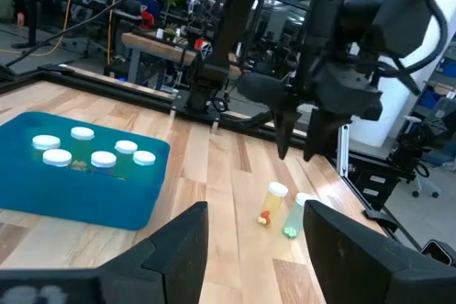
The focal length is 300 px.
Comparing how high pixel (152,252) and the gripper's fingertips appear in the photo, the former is lower.
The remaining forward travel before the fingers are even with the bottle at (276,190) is 0.27 m.
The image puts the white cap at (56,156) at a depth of 0.31 m.
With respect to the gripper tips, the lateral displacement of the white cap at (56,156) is 0.20 m to the left.
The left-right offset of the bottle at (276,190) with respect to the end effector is 0.05 m to the right.
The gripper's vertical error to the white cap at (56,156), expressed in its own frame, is 0.05 m down.
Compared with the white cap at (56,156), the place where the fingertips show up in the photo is lower.
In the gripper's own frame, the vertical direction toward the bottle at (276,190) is down.
